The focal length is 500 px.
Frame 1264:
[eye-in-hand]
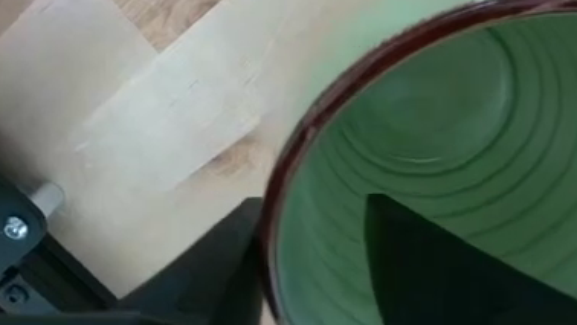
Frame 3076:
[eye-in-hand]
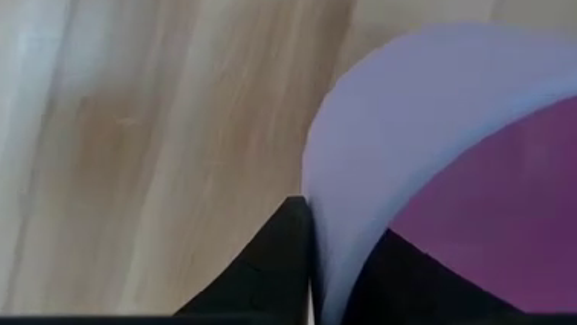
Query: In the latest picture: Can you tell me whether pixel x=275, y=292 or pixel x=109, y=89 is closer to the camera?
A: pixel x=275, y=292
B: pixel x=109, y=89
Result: A
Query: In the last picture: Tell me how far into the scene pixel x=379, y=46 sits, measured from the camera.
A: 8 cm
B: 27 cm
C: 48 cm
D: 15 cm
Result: D
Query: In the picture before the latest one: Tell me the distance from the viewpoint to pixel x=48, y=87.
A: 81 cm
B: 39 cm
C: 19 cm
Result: C
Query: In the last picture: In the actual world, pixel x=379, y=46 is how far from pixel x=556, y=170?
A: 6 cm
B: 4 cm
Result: A
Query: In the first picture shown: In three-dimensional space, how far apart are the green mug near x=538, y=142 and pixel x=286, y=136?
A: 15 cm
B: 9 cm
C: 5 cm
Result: B
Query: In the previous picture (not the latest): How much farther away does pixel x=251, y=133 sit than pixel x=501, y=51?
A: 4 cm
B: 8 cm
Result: A
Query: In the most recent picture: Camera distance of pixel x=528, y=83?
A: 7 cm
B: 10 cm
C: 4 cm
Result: A
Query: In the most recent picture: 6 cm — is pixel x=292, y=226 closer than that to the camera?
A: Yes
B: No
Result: B
